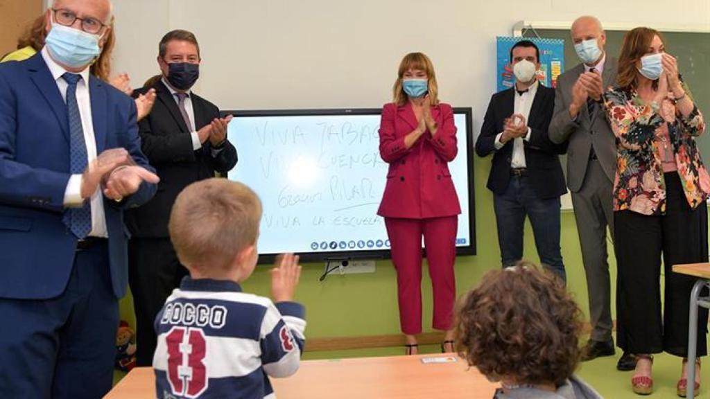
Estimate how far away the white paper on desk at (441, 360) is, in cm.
161.1
